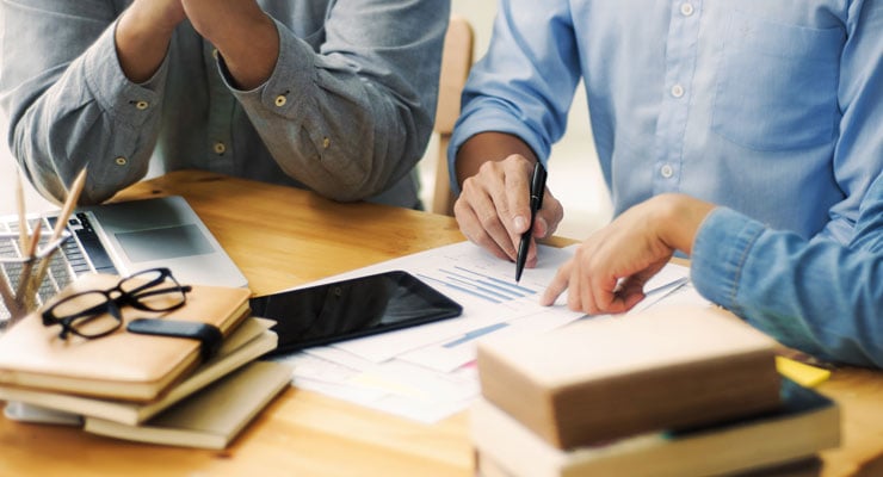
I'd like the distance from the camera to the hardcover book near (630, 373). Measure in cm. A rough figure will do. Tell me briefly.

Somewhere near 89 cm.

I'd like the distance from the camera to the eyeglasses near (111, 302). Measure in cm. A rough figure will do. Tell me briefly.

Somewhere near 108 cm.

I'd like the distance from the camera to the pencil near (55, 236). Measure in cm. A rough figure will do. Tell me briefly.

Somewhere near 110 cm.

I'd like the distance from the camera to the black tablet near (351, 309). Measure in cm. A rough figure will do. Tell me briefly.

Somewhere near 125 cm.

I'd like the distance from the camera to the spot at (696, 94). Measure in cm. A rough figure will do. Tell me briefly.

Somewhere near 160 cm.

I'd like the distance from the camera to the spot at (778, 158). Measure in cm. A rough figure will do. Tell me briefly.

Somewhere near 156 cm.

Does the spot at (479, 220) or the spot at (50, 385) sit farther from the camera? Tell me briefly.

The spot at (479, 220) is the more distant one.

